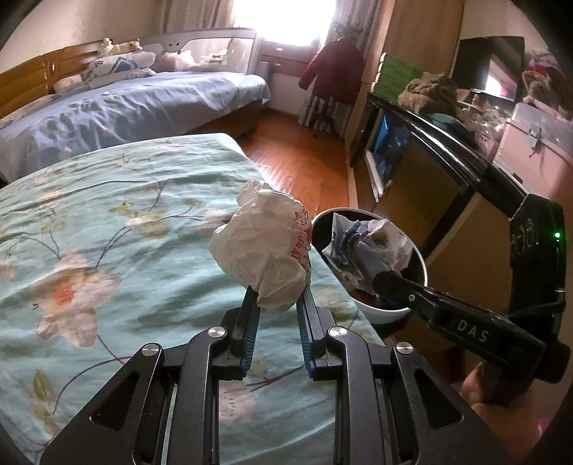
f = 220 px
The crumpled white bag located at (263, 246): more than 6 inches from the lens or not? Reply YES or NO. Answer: NO
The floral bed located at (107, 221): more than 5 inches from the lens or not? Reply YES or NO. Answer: YES
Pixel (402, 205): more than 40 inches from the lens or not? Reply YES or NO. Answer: NO
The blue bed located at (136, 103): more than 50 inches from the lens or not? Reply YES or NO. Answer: NO
